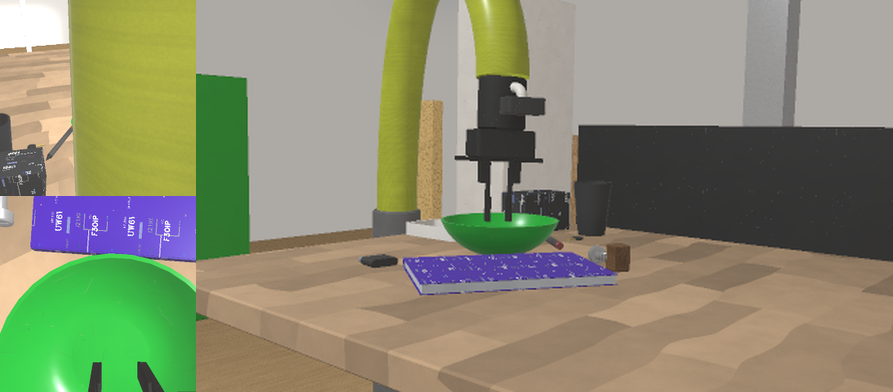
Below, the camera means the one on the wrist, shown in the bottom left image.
- Straight-line distance, the surface at x=178, y=341 to the surface at x=18, y=332, in centimeters? Round it. Say it as you would aloud.
- Thirteen centimetres.
- Camera distance of the bowl @ x=112, y=331, in centimeters? Round it. Say it as you would aloud.
- Nineteen centimetres.
- Compute the depth of the surface at x=180, y=382 in camera coordinates. (in centimeters) Round it. Say it as you would aloud.
- Seventeen centimetres.
- How much distance separates the camera from the surface at x=70, y=226, in centimeters? Round it. Say it as you would aloud.
- Eighteen centimetres.
- Depth reading at the surface at x=10, y=218, in centimeters? Round it. Say it as you would aloud.
- Eighteen centimetres.
- How much distance separates the camera from the surface at x=178, y=341, in centimeters? Round it. Say it as you would aloud.
- Seventeen centimetres.
- is the surface at x=65, y=211 further away than 8 centimetres from cam
Reply YES or NO.
- YES.
